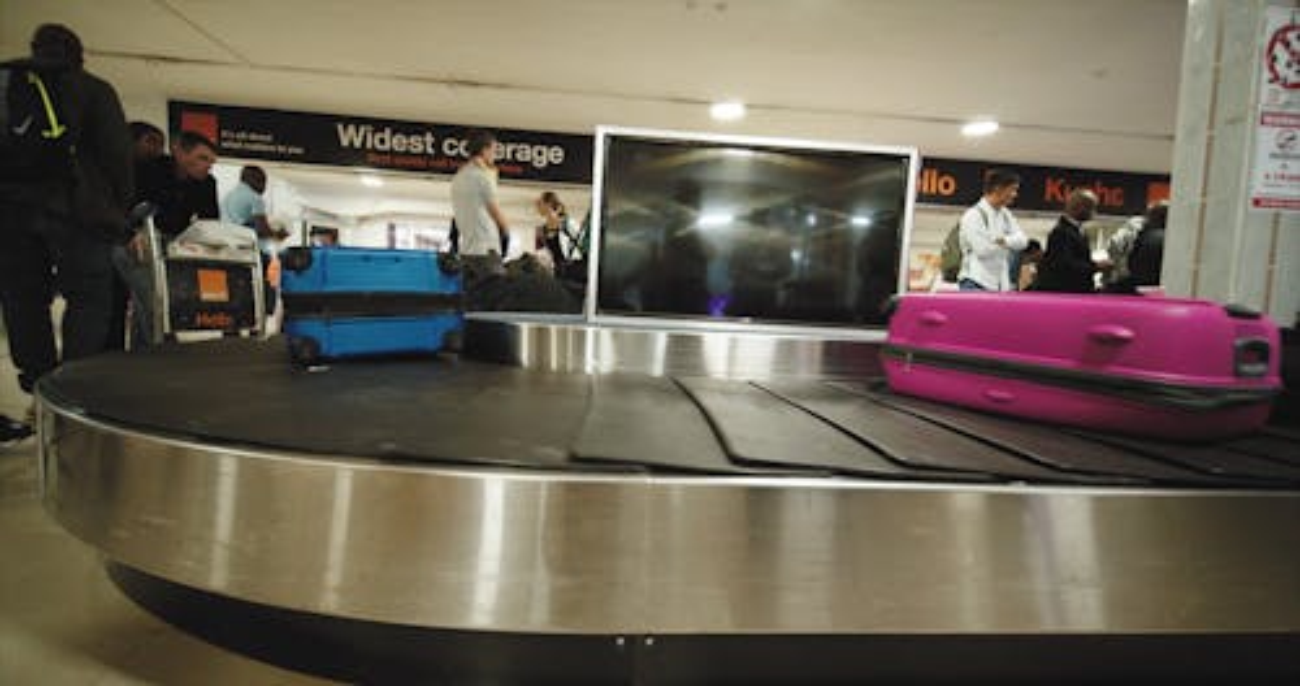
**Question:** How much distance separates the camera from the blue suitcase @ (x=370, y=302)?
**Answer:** 7 ft.

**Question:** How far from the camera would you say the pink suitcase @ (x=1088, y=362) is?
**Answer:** 5 ft.

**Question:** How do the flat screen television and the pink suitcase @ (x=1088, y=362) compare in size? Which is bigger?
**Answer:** The flat screen television.

